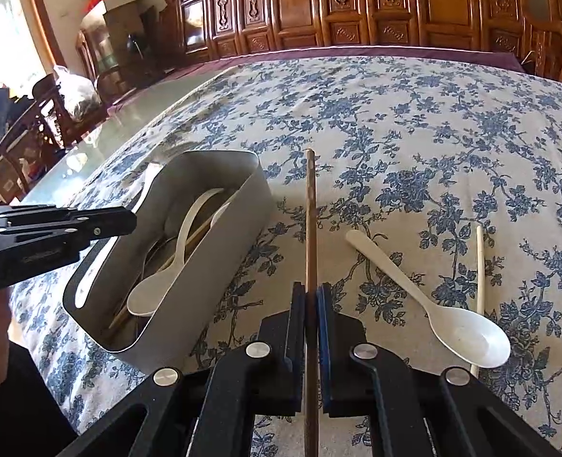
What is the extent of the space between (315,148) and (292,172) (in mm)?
53

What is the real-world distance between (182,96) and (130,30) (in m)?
1.505

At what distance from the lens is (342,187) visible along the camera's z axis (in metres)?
0.287

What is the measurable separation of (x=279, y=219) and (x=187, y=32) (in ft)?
6.097

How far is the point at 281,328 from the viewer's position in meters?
0.091

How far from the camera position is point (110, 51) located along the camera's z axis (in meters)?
1.459

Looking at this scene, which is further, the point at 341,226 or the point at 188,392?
the point at 341,226

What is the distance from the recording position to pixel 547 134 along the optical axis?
261 millimetres

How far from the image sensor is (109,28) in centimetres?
135.9

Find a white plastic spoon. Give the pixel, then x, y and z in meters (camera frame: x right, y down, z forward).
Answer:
[436,313], at (0.103, 0.058, 0.172)

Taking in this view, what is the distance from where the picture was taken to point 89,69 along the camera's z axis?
149.8 centimetres

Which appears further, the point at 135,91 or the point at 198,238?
the point at 135,91

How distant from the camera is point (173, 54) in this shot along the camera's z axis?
1.671 m

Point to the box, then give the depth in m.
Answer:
(212,280), 0.217 m

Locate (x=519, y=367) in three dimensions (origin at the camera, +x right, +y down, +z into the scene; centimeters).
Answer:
(15.0, 9.3, 12.8)

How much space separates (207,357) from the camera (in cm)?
19.9

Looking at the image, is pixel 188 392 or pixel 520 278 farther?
pixel 520 278

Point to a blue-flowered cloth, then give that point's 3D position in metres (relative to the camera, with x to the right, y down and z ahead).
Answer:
(456,164), at (0.184, -0.067, 0.268)

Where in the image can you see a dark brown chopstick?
(311, 212)

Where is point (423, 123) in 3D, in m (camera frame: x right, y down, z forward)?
(0.182, -0.136, 0.333)

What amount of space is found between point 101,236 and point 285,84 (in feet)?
1.579

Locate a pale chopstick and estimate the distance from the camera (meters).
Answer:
(479, 275), 0.179 meters
